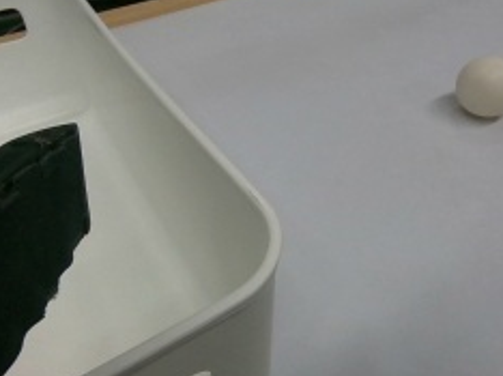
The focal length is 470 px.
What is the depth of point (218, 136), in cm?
30.3
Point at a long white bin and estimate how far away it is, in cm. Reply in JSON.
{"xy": [157, 319], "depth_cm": 20.0}
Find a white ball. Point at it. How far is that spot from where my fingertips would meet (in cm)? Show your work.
Where the fingertips would meet: pixel (310, 158), depth ≈ 11.4 cm
White ball: pixel (486, 87), depth ≈ 29.3 cm
Forward = object depth − fingertip depth = 29.3 − 11.4 = 17.9 cm
Right of the fingertips ≈ 12.6 cm
Down from the fingertips ≈ -3.3 cm
Distance = √(forward² + right² + down²) = √(17.9² + 12.6² + (-3.3)²) = 22.1 cm
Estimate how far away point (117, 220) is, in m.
0.246
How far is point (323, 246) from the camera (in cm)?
23.0
